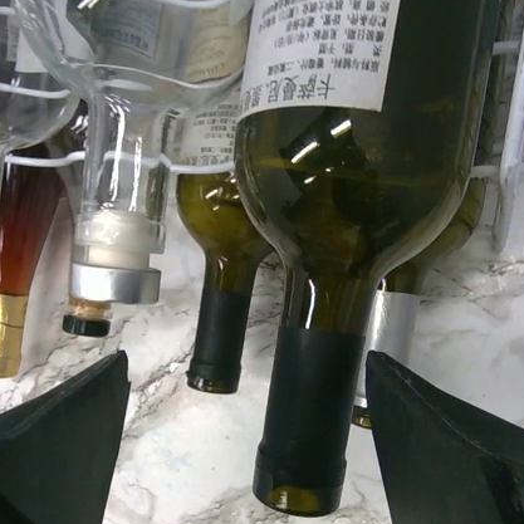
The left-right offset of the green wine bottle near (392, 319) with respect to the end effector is 2.7 in right.
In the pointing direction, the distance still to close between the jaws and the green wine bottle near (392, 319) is 2.5 in.
